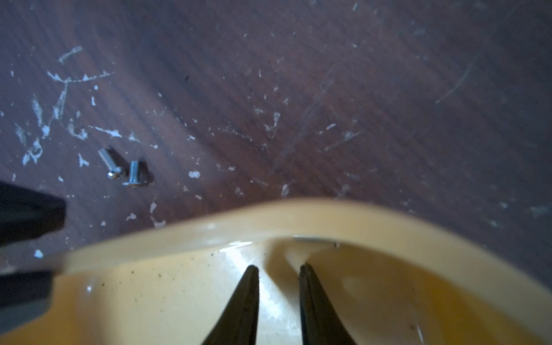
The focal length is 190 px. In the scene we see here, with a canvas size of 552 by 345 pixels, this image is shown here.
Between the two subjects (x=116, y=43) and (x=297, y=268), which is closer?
(x=297, y=268)

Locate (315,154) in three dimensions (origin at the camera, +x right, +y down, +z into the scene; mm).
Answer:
(20, -7, 94)

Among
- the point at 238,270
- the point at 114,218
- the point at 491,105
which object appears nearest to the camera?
the point at 491,105

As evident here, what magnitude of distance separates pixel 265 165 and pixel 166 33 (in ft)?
0.298

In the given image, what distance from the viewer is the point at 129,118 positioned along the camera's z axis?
4.83 inches

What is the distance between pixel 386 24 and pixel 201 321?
171 mm

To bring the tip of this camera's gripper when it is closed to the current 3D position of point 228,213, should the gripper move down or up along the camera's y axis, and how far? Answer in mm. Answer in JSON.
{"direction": "up", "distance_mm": 27}

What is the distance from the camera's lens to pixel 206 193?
112mm

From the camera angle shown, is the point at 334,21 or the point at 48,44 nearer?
the point at 334,21

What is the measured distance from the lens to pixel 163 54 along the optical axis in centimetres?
11.2

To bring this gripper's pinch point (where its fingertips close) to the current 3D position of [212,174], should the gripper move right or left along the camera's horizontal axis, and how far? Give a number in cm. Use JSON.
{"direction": "left", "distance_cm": 3.6}

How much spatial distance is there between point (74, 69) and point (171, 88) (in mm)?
82

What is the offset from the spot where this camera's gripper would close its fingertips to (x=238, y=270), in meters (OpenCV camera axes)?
(-0.021, 0.001, 0.010)

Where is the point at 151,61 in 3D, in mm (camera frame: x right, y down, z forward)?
(-74, -59, 115)

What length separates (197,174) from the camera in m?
0.113

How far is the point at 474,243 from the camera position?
0.261ft

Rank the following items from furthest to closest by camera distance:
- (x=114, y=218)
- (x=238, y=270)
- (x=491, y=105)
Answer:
(x=114, y=218)
(x=238, y=270)
(x=491, y=105)

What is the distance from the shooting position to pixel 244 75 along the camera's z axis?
0.100 meters

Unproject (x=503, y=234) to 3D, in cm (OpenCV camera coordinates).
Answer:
(9.1, 2.4, 7.7)

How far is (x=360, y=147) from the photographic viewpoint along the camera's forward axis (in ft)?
0.289

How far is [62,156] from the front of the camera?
143 mm

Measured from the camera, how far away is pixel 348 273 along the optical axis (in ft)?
0.302

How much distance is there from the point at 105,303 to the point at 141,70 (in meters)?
0.146

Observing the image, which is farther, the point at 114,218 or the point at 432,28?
the point at 114,218

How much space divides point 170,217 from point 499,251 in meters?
0.161

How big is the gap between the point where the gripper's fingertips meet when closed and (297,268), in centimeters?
1.1

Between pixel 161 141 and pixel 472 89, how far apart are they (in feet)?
0.502
